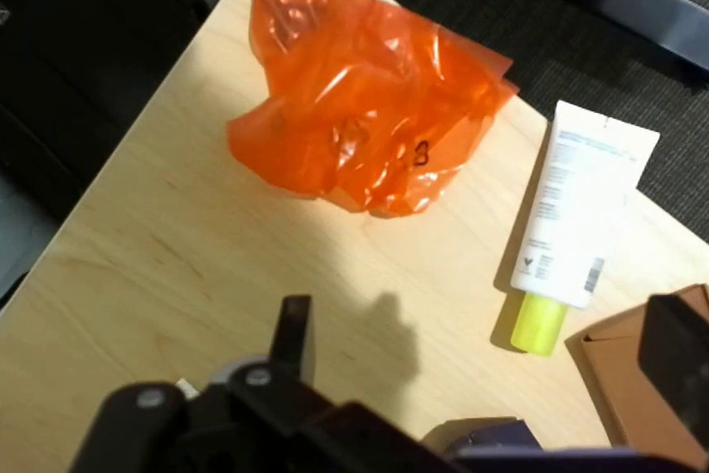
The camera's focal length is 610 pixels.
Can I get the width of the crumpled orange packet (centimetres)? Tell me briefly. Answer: Something like 12.4 cm.
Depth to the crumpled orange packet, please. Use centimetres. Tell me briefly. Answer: Approximately 28.5 cm.
